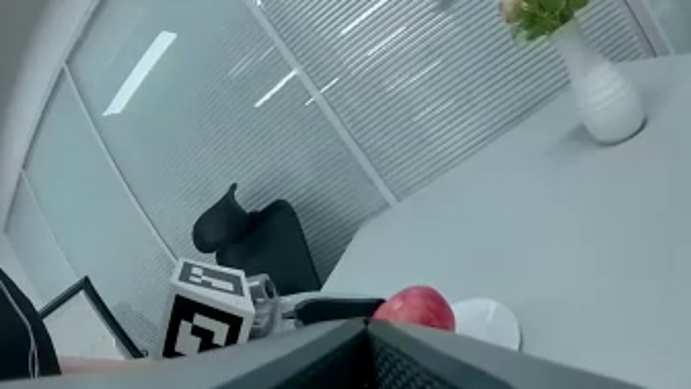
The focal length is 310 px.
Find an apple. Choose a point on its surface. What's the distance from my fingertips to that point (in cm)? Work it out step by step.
Where the fingertips would meet: at (357, 319), depth ~ 10.7 cm
Apple: at (416, 305), depth ~ 25.3 cm
Forward = object depth - fingertip depth = 25.3 - 10.7 = 14.6 cm
Right of the fingertips ~ 4.1 cm
Down from the fingertips ~ 6.0 cm
Straight-line distance = sqrt(forward**2 + right**2 + down**2) = sqrt(14.6**2 + 4.1**2 + 6.0**2) = 16.3 cm
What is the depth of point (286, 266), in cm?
106.5
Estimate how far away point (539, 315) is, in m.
0.267
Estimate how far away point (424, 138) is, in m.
1.069
